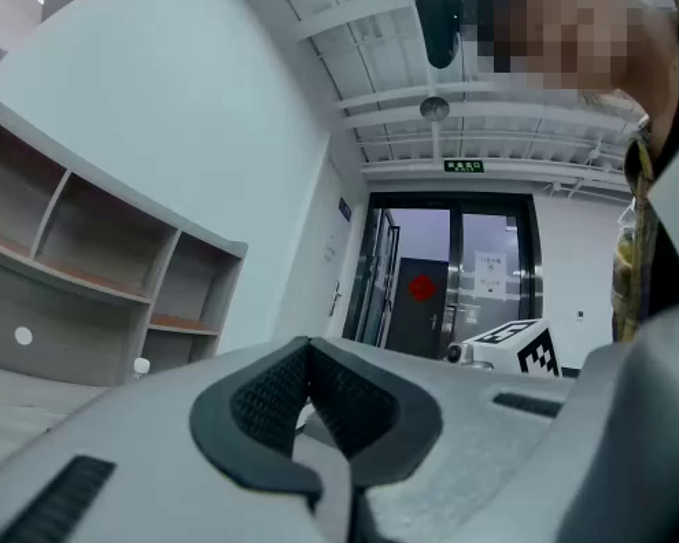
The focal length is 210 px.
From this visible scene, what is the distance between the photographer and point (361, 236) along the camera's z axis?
7.554 feet

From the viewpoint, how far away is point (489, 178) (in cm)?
195.3

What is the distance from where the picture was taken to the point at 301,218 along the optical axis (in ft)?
3.83

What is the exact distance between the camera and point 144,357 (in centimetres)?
47.9

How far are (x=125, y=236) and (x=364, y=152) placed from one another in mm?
2245

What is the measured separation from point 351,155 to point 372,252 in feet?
3.63

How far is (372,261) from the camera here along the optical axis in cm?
241.0

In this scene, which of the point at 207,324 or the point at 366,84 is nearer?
the point at 207,324

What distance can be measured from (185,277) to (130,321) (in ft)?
0.75

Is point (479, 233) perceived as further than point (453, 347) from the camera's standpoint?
Yes

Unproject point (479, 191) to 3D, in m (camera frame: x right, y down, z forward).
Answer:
(1.590, -0.837, 2.022)

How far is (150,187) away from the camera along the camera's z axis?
0.42 m

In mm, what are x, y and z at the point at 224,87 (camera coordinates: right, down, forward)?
(-432, -713, 532)

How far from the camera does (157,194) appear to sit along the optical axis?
0.45 metres

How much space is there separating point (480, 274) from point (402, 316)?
3.398 ft

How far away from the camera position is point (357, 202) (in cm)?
206.7

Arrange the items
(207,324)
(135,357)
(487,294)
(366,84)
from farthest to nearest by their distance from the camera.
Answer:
(487,294), (366,84), (207,324), (135,357)

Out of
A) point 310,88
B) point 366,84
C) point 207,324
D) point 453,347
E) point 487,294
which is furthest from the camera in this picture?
point 487,294

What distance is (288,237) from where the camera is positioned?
3.625 feet

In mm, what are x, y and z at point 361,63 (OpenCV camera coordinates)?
(220, -1497, 1076)

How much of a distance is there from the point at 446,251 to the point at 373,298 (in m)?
1.01

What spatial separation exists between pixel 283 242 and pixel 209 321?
57.0cm

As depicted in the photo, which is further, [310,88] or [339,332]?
[339,332]
